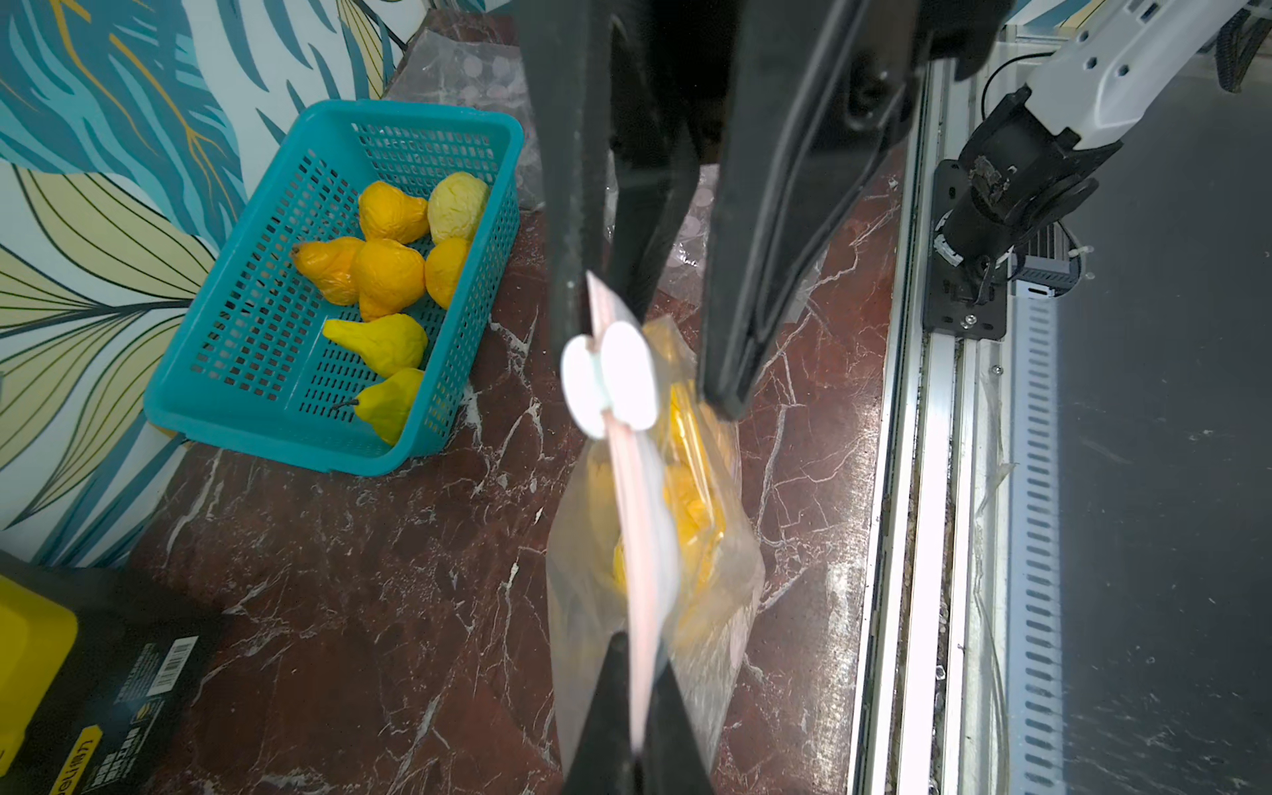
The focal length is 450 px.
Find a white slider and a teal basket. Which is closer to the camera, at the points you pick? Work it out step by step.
White slider: pixel (610, 386), depth ≈ 7.5 cm
Teal basket: pixel (411, 114), depth ≈ 47.1 cm
Compare the depths: 7.5 < 47.1
Closer to the camera: white slider
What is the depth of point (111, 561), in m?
0.46
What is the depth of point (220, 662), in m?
0.41
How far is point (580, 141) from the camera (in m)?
0.08
